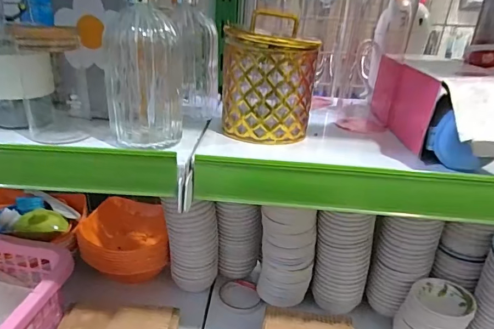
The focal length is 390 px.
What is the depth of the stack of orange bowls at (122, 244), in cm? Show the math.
Opposite edges: (76, 239), (168, 239)
True size ≈ 18.3 cm
Apparent size = 168 − 76 = 92 px
Depth = focal length × true size / apparent size = 390 × 18.3 / 92 = 77.6 cm
